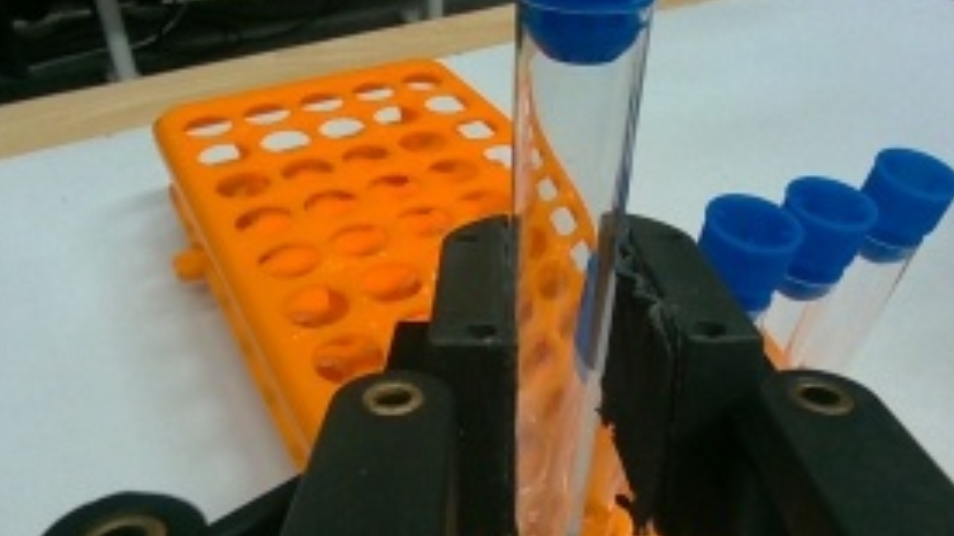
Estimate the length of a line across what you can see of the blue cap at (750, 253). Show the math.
Real span ≈ 1.5 cm
Edge pixels: (704, 230), (787, 272)
Apparent span = √((787 - 704)² + (272 - 230)²) = 93 px
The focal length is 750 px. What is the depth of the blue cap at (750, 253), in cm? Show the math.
Depth = focal length × real span / apparent span = 750 × 1.5 / 93 = 12.1 cm
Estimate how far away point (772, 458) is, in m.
0.068
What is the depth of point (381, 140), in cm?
28.0
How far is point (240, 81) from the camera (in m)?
0.455
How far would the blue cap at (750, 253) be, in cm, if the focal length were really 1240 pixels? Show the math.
Depth = focal length × real span / apparent span = 1240 × 1.5 / 93 = 20.0 cm
